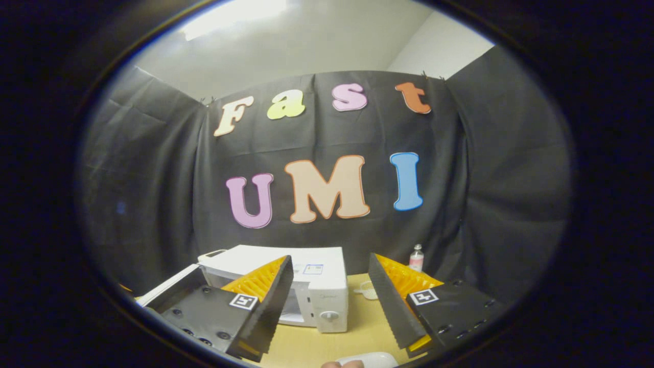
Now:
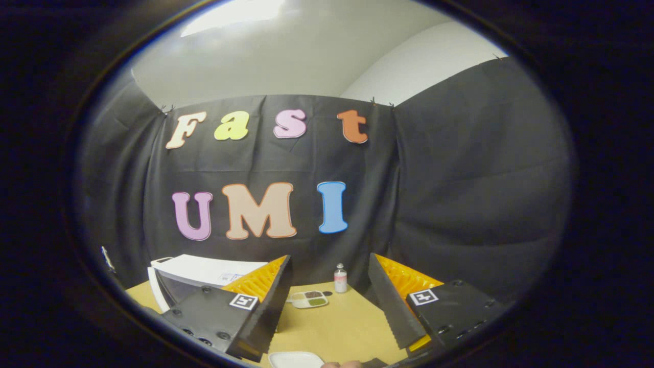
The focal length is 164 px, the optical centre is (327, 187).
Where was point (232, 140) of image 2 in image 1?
[288, 118]
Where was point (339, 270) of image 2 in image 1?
[416, 252]
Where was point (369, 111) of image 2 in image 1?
[424, 83]
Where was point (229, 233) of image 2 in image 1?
[294, 216]
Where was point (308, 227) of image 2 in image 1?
[382, 204]
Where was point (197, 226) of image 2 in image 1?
[256, 212]
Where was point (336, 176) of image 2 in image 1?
[408, 147]
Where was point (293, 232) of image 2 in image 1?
[366, 210]
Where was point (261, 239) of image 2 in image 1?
[330, 221]
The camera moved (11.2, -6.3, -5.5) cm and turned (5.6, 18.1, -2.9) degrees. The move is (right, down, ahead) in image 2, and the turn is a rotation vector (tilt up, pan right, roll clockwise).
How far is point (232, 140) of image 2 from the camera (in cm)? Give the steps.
In image 1: (288, 118)
Lens distortion: too large to triangulate
Depth by eye ≈ 78.0 cm
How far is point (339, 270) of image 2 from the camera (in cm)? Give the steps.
In image 1: (416, 252)
Lens distortion: too large to triangulate
Depth by eye ≈ 66.0 cm
